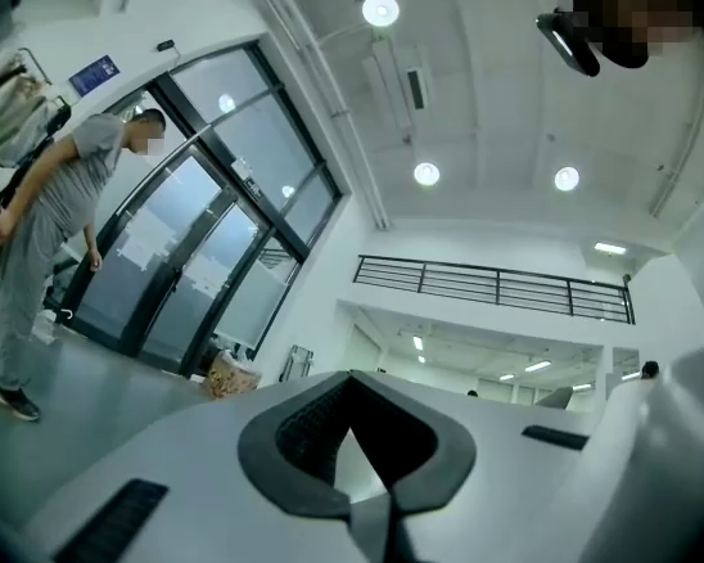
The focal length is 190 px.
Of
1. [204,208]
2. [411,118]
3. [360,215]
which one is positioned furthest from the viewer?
[360,215]

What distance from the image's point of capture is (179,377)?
6.099 ft

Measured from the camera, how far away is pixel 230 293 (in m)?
2.47

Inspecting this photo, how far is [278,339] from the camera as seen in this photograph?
3.05 m

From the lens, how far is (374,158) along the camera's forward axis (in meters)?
4.68

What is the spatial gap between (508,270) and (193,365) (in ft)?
19.00

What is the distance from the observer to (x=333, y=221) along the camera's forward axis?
408.5 centimetres

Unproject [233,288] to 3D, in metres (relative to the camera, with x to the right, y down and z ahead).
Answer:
(-1.674, 0.105, 2.495)

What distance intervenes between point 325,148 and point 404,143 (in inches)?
79.29

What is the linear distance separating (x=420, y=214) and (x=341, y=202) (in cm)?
230.3

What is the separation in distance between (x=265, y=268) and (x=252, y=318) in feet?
2.79

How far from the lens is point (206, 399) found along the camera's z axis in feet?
5.92

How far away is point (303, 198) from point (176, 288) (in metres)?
2.68

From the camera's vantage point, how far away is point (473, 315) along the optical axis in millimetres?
3281

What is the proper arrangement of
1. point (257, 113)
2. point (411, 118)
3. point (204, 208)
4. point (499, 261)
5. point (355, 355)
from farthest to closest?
point (355, 355)
point (499, 261)
point (411, 118)
point (257, 113)
point (204, 208)

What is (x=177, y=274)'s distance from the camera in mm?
1838

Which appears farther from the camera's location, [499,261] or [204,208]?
[499,261]

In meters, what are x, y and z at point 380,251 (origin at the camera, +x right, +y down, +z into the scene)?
(0.765, -0.800, 5.080)

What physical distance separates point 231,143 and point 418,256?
4.33 meters

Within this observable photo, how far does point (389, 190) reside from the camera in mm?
5440

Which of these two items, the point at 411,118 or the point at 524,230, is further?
the point at 524,230

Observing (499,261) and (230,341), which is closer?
(230,341)

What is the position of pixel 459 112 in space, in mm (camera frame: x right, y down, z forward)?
(2299, -3582, 3041)
